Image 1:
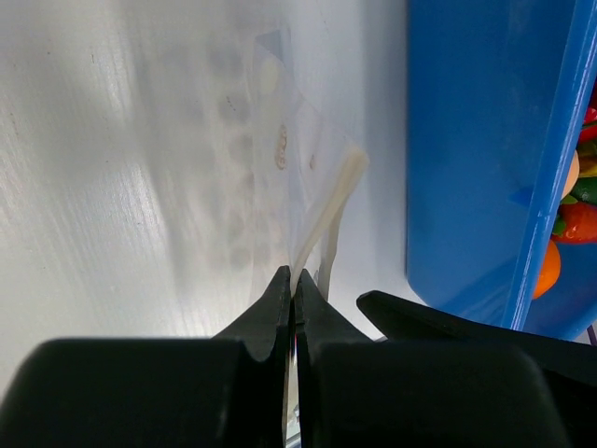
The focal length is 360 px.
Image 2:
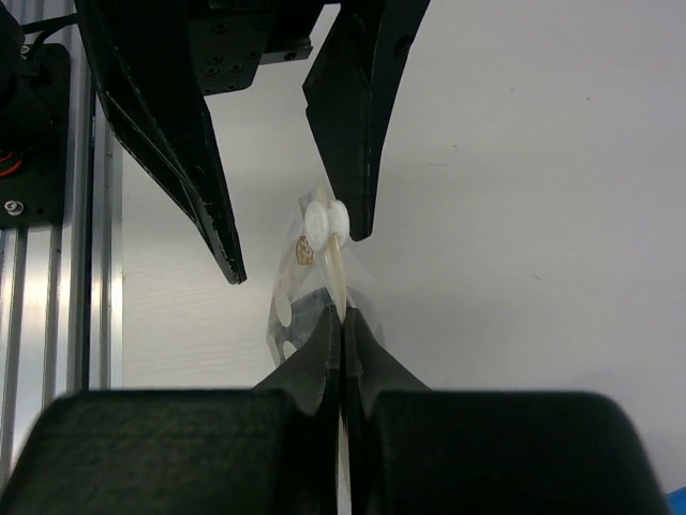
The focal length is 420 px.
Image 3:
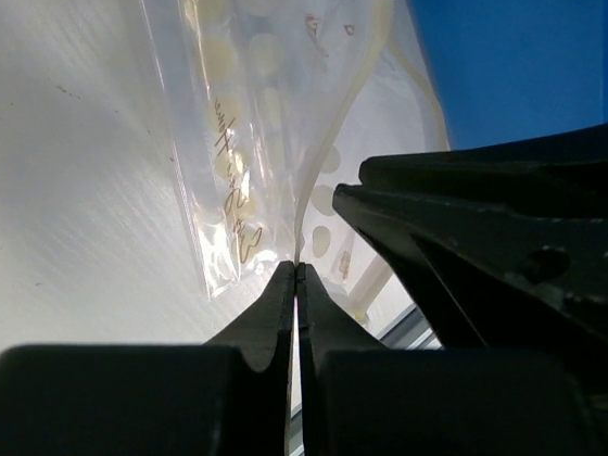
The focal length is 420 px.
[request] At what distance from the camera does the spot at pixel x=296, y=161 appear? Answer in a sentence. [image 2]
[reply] I'd say 16.7 in.
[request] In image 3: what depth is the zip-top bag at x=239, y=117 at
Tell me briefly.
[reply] Close to 8.1 in.
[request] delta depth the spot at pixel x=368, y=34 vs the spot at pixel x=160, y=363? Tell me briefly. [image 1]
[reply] Estimated 7.8 in.
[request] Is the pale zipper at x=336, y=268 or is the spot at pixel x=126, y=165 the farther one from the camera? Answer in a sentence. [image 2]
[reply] That would be the spot at pixel x=126, y=165.
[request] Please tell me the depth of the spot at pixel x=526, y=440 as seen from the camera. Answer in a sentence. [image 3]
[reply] The camera is 1.2 in from the spot at pixel x=526, y=440.
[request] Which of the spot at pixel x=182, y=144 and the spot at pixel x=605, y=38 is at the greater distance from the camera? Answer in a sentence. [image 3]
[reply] The spot at pixel x=182, y=144, it's more distant.
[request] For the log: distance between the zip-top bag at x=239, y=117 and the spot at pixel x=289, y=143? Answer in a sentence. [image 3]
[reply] The distance is about 1.3 in.
